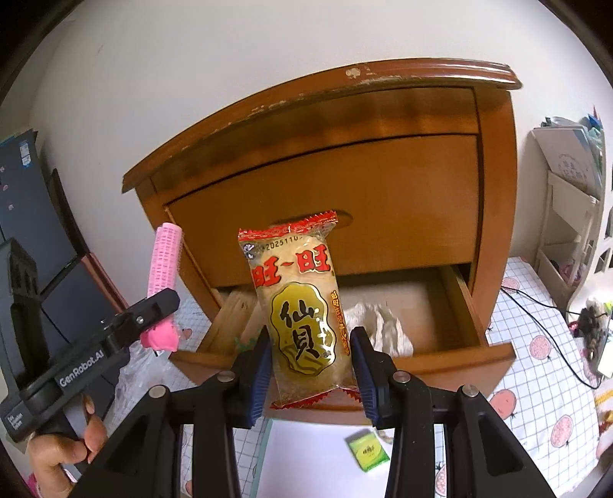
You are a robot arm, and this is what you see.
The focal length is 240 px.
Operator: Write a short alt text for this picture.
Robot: A robot gripper holds a red and gold snack packet in front of a wooden headboard with an open compartment.
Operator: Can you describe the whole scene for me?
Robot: Your two black gripper fingers are holding a shiny snack packet with Chinese characters in front of a brown wooden headboard with an open compartment. On the left, a black arm marked 'umi' and 'DAMIAO' is near a pink cylindrical object, and a person's hand is at the bottom left. A sheet with a grid pattern and a white shelf holding various items are on the right.
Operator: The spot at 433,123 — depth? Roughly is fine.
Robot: It's 16 centimetres away.
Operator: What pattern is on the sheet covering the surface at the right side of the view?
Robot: It is white with a grid of thin lines and scattered pink cartoon-like shapes.
